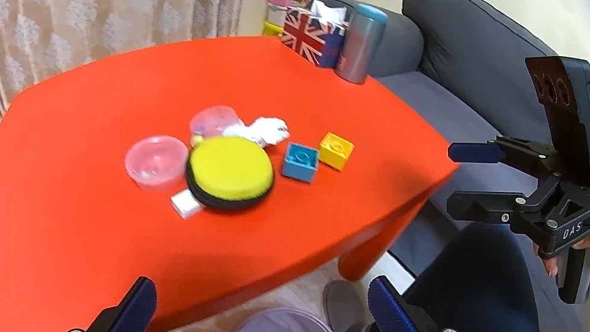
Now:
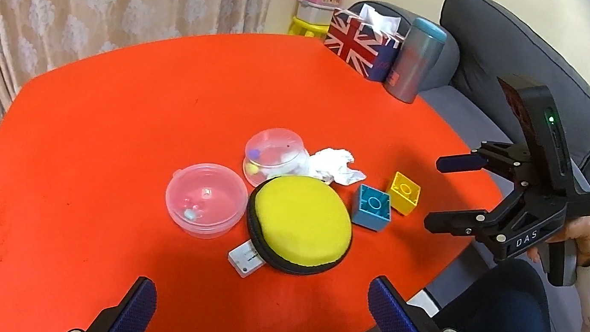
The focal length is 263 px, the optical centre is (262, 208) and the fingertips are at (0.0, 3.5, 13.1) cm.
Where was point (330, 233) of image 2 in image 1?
[252, 175]
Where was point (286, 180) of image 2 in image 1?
[216, 140]
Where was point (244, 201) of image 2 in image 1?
[184, 159]
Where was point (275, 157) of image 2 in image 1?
[214, 127]
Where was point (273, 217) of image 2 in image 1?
[202, 165]
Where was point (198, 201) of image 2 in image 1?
[151, 165]
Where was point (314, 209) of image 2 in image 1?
[239, 158]
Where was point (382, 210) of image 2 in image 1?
[310, 161]
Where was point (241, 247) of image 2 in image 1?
[182, 194]
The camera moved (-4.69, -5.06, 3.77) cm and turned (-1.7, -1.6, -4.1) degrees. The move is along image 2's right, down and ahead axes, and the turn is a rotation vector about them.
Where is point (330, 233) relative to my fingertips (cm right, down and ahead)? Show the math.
Match in image 1: (252, 175)
Lens distortion: small
Without the rotation = (252, 175) rotated by (1.7, 1.6, 4.1) degrees = (262, 167)
Shift in x = 262 - 330 = -68 px
Pixels from centre = 262 - 262 = 0 px
Depth = (focal length * move right - pixels from centre * move ahead) / shift = (263 * (-4.69) - 0 * 3.77) / (-68) = (-1233.47 - 0) / (-68) = -1233.47 / (-68) = 18.1 cm
Right of the camera = (x - centre x) * depth / focal length = (330 - 262) * 18.1 / 263 = 4.7 cm
Down from the camera = (y - centre y) * depth / focal length = (233 - 208) * 18.1 / 263 = 1.7 cm
Offset = (right, down, depth) - fingertips = (4.7, 1.7, 18.1) - (0.0, 3.5, 13.1) = (4.7, -1.8, 5.0) cm
Between the fingers? no
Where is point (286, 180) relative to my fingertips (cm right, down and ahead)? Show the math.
Match in image 1: (216, 140)
Lens distortion: small
Without the rotation = (216, 140) rotated by (1.7, 1.6, 4.1) degrees = (228, 129)
Shift in x = 228 - 286 = -58 px
Pixels from centre = 228 - 262 = -34 px
Depth = (focal length * move right - pixels from centre * move ahead) / shift = (263 * (-4.69) - (-34) * 3.77) / (-58) = (-1233.47 - (-128.18)) / (-58) = -1105.29 / (-58) = 19.1 cm
Right of the camera = (x - centre x) * depth / focal length = (286 - 262) * 19.1 / 263 = 1.7 cm
Down from the camera = (y - centre y) * depth / focal length = (180 - 208) * 19.1 / 263 = -2.0 cm
Offset = (right, down, depth) - fingertips = (1.7, -2.0, 19.1) - (0.0, 3.5, 13.1) = (1.7, -5.5, 6.0) cm
Between the fingers? no
